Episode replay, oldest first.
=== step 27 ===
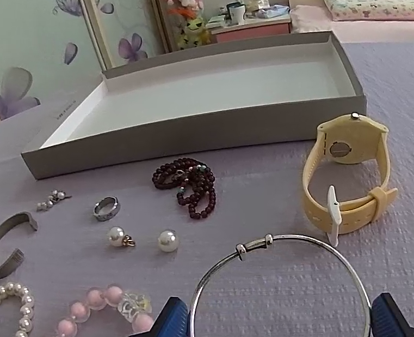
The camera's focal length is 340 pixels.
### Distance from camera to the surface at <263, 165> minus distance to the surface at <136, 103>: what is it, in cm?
-16 cm

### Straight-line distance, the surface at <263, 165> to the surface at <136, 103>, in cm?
22 cm

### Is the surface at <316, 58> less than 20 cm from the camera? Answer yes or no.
no

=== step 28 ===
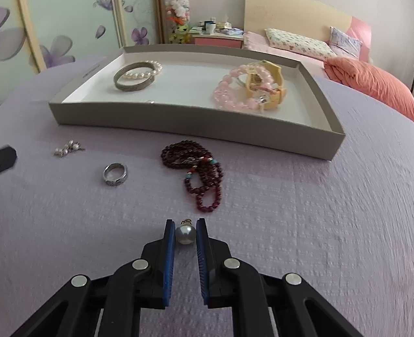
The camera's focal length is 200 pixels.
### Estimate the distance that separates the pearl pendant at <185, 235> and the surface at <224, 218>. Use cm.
3 cm

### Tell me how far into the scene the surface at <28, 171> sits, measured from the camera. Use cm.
15 cm

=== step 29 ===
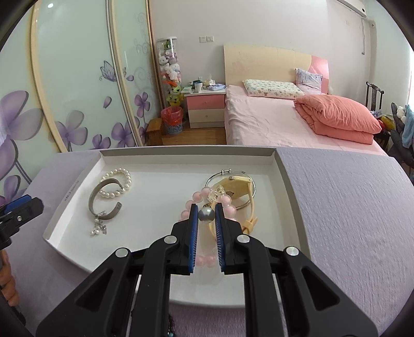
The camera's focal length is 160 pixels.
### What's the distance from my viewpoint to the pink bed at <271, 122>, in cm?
104 cm

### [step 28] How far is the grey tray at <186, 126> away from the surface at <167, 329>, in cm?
16 cm

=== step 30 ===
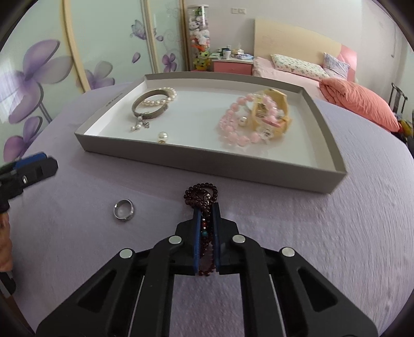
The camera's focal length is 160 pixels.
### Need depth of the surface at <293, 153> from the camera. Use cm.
17 cm

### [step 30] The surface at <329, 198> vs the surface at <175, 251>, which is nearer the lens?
the surface at <175, 251>

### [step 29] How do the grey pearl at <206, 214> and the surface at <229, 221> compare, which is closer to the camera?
the surface at <229, 221>

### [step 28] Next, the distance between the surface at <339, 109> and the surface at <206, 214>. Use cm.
27 cm

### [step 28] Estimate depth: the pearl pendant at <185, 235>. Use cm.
12 cm

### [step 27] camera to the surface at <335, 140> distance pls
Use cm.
20 cm

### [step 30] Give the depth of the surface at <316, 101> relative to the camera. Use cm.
26 cm

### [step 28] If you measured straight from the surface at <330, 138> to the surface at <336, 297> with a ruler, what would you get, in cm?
13 cm

